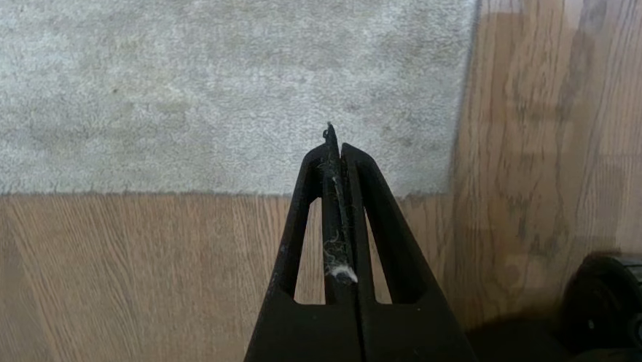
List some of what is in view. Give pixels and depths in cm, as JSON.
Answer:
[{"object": "base wheel", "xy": [638, 309], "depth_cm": 44.8}]

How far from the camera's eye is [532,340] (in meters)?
0.539

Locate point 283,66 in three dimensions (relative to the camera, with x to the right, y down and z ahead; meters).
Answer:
(-0.036, -0.106, 0.439)

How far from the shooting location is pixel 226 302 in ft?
1.850

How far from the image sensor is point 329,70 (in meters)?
0.439

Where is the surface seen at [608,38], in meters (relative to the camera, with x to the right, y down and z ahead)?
(0.267, -0.133, 0.451)

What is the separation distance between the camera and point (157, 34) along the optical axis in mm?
425

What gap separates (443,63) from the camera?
1.438 feet

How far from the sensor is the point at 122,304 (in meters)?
0.563

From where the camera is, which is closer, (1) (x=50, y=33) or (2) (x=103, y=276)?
(1) (x=50, y=33)

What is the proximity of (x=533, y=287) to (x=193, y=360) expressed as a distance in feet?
1.410

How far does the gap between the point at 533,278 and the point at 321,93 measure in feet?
1.105

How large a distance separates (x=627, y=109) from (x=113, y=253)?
1.862ft

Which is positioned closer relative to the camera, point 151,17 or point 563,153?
point 151,17

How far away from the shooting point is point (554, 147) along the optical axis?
494 millimetres

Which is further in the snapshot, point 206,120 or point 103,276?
point 103,276

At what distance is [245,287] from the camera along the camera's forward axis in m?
0.556

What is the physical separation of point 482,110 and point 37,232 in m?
0.503
